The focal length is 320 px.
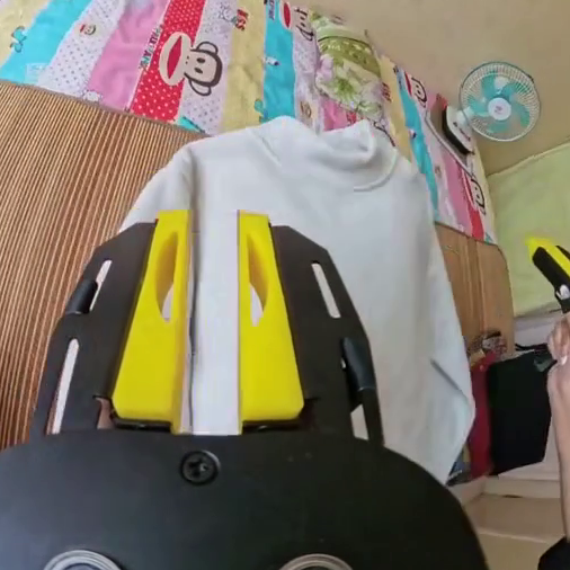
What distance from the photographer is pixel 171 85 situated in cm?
60.1

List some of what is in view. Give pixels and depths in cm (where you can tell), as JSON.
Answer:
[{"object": "bright striped cartoon-print bedsheet", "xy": [165, 29], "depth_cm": 61.0}, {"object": "small green floral pillow", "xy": [345, 69], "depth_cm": 90.2}, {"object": "white long-sleeved sweatshirt", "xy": [334, 255]}]

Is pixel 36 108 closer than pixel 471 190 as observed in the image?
Yes

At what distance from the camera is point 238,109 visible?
2.261ft

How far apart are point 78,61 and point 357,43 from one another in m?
0.942

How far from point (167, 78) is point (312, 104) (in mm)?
443

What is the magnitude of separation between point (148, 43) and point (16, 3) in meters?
0.401

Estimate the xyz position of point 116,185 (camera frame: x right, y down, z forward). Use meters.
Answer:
(-0.311, -0.180, 0.513)

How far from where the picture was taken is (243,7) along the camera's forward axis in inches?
30.27

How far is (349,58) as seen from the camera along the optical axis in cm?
90.5

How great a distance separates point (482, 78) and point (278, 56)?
86.5cm

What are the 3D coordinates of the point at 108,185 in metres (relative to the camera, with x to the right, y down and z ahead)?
(-0.324, -0.178, 0.504)

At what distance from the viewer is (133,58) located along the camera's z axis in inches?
21.85

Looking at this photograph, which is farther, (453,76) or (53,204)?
(453,76)

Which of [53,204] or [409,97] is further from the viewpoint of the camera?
[409,97]

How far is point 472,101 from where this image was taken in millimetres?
1109

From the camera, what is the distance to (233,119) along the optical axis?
67.4 centimetres

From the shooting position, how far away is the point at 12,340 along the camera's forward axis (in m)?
0.389
